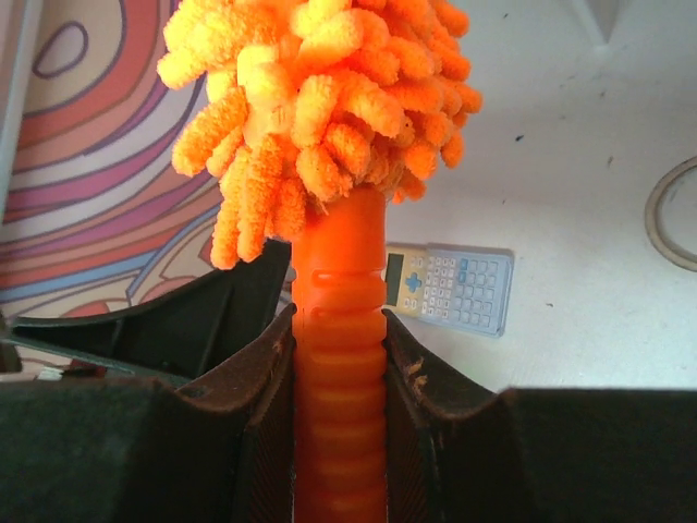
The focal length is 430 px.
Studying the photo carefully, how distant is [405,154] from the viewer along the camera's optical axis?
10.2cm

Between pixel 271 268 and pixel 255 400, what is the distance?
150mm

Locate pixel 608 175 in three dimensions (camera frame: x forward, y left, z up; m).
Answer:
(0.372, -0.227, 0.078)

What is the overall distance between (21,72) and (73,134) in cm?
6.7

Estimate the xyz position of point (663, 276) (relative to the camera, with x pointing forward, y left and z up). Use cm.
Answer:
(33.8, -25.0, -0.8)

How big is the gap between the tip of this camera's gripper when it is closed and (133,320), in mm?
100

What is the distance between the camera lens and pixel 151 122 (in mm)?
473

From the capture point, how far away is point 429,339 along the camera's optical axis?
474mm

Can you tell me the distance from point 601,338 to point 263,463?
37.3cm

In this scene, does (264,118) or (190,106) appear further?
(190,106)

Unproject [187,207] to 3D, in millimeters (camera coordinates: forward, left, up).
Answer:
(527, 195, 72)

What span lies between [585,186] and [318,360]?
0.369 m

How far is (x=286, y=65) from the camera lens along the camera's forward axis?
9.0cm

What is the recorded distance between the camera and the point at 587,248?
0.377 meters

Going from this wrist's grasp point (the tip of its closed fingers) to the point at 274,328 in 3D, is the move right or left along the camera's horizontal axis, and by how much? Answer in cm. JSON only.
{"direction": "left", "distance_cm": 1.8}

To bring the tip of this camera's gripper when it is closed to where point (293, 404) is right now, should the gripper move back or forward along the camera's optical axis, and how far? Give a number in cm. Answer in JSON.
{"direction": "back", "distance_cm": 4.4}

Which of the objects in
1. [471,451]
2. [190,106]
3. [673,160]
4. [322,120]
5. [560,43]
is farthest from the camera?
[190,106]

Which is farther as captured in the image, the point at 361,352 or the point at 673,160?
the point at 673,160

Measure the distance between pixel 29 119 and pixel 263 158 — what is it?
1.405 feet

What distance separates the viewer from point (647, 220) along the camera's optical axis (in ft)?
1.135

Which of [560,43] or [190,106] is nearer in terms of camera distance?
[560,43]

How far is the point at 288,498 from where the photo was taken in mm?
99

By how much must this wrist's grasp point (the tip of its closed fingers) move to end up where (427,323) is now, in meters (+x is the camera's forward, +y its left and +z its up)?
(0.329, -0.090, -0.046)

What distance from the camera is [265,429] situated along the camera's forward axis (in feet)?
0.229

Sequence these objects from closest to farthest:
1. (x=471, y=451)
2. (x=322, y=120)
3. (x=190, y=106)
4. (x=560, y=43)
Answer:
(x=471, y=451) → (x=322, y=120) → (x=560, y=43) → (x=190, y=106)

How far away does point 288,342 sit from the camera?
10.8 centimetres
